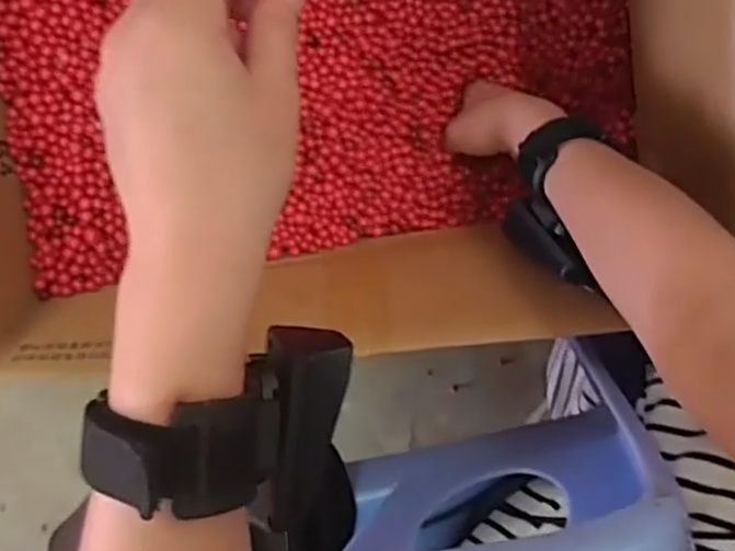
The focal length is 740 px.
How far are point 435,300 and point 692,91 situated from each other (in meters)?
0.192

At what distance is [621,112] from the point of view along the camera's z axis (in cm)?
52.8

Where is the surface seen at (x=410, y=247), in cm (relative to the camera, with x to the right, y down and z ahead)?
(2.9, -2.0, 50.5)

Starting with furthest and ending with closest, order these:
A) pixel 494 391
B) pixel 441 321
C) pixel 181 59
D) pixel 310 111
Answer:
pixel 494 391, pixel 310 111, pixel 441 321, pixel 181 59

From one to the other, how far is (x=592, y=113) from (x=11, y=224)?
40.6 cm

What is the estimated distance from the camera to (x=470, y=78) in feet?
1.771

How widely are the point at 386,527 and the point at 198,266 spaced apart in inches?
8.99

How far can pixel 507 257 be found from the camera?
0.475 metres

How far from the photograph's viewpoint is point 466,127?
0.490 meters

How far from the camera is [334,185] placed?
1.671 feet

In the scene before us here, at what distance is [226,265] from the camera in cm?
22.6

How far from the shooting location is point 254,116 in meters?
0.225

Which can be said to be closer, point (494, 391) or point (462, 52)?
point (462, 52)

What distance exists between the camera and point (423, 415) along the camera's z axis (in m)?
0.900

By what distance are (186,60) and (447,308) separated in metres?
0.256

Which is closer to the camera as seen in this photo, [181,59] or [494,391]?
[181,59]

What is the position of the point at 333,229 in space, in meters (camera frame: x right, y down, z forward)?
(-0.023, -0.033, 0.517)

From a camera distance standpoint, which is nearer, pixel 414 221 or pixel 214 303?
pixel 214 303

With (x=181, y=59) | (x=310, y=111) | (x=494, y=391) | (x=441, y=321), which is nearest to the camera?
(x=181, y=59)

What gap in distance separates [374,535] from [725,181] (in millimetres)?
267

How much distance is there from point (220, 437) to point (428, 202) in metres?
0.330

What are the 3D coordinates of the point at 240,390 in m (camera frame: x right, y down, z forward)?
(-0.040, 0.036, 0.238)

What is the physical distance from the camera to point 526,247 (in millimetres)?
464
